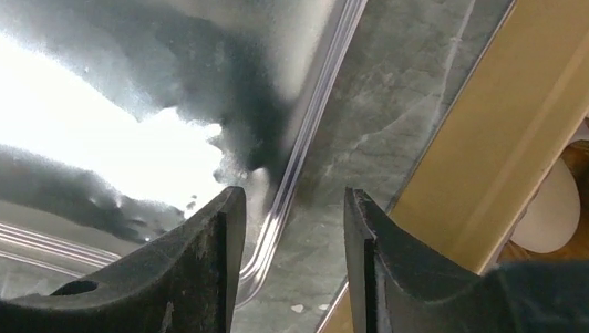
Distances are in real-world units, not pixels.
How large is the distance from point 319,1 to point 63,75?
3.33 inches

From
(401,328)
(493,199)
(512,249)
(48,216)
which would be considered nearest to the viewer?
(401,328)

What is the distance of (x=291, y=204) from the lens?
0.572 ft

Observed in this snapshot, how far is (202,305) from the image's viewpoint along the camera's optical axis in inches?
3.97

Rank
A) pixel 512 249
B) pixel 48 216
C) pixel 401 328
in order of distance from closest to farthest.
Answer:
pixel 401 328
pixel 512 249
pixel 48 216

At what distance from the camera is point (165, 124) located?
161mm

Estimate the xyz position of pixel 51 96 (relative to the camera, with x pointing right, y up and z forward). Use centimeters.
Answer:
(-7.8, 2.3, 15.6)

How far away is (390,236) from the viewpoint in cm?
10.2

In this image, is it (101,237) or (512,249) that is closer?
(512,249)

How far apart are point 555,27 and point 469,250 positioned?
63 millimetres

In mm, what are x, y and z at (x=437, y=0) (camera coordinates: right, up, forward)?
(46, 53, 148)

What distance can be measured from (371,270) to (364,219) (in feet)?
0.069

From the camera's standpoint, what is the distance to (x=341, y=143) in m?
0.166

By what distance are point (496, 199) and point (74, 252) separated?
0.145 meters

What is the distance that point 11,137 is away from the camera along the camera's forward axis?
0.161 m

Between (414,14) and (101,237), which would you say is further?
(101,237)

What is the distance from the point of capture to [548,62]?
0.388 feet

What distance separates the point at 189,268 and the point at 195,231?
18 millimetres

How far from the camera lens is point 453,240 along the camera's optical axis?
5.18 inches

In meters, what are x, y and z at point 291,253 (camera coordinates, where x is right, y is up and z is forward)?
(-0.001, -0.032, 0.182)

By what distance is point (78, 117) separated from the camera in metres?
0.159

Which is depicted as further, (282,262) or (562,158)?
(282,262)

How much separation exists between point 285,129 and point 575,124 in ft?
0.289
